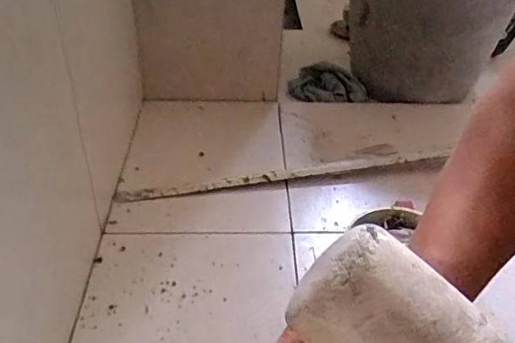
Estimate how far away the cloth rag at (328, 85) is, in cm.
86.6
